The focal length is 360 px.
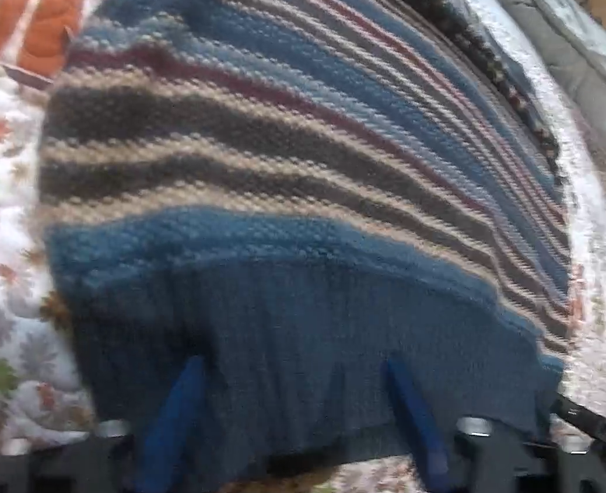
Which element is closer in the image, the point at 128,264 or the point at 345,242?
the point at 128,264

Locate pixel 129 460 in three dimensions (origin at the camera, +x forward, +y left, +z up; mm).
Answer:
(59, 36, -44)

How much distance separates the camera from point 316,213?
15.4 cm

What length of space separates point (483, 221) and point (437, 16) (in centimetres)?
20.9

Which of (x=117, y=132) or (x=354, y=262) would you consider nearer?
(x=117, y=132)

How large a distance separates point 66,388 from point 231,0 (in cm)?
18.5

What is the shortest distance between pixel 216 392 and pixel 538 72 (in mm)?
832

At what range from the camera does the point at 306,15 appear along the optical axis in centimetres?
18.1

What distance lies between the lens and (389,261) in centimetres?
17.4

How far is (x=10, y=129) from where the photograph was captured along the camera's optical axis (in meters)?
0.101

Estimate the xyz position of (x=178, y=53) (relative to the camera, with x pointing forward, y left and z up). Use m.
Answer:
(0.126, 0.050, 0.079)

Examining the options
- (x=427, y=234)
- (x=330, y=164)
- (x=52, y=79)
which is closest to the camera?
(x=52, y=79)

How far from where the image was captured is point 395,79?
218 millimetres

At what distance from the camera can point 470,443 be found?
0.209 feet

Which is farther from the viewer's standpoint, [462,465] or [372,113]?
[372,113]

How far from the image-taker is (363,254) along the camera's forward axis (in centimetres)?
16.3

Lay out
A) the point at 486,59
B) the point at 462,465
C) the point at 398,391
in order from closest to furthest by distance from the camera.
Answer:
the point at 462,465 → the point at 398,391 → the point at 486,59

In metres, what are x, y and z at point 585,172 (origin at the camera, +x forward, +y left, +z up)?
(0.591, -0.609, 0.169)

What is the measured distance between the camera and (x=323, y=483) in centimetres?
15.3

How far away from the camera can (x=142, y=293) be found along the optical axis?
105mm

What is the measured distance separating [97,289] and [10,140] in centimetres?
7.4

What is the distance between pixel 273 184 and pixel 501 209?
22.0 centimetres
